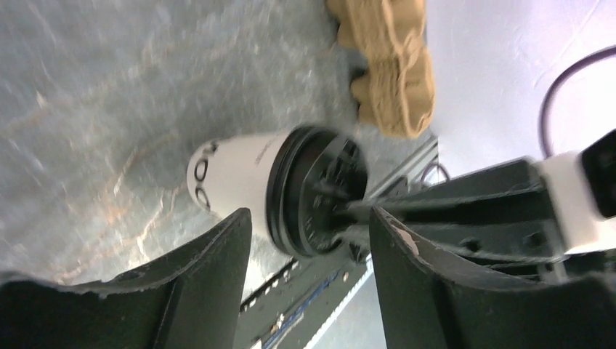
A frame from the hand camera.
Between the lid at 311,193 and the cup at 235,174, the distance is 5.2cm.
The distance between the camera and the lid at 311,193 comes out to 18.0cm.
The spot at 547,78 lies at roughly 57.0cm from the camera.
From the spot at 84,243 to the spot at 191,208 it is 7.5cm.
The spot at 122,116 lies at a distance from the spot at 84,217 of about 6.8cm.
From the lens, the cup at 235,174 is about 19.7cm away.
